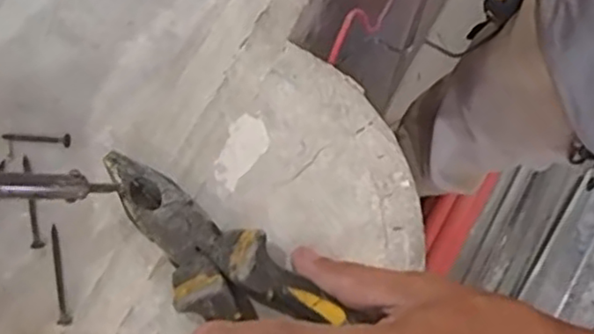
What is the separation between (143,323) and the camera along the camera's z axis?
30.2 centimetres

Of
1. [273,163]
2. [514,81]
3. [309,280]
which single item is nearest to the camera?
[309,280]

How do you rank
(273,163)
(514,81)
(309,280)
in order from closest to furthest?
(309,280) → (273,163) → (514,81)

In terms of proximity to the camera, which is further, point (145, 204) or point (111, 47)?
point (111, 47)

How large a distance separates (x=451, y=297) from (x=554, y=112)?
32.0 cm

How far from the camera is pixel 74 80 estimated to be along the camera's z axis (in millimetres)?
341

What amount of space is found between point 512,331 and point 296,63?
0.166 metres

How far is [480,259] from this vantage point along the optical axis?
1.104 metres

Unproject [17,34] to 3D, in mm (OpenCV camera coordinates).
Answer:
(-151, -72, 349)

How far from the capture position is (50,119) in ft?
1.096

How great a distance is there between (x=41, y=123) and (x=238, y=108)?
0.334 feet

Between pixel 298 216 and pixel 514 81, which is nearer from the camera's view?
pixel 298 216

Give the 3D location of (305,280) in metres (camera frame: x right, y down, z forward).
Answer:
(0.004, 0.050, 0.291)

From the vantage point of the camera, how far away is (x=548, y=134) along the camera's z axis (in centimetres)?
55.5

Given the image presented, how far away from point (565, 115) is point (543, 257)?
0.609 metres

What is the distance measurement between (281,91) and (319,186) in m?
0.053

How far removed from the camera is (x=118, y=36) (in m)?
0.347

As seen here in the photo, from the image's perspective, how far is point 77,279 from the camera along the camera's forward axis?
31.0cm

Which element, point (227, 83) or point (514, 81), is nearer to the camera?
point (227, 83)

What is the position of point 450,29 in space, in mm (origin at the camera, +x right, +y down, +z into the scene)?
(288, -261, 1286)

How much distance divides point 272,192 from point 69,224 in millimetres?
100

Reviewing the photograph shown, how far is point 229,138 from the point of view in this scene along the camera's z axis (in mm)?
328

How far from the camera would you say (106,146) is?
32.9 centimetres
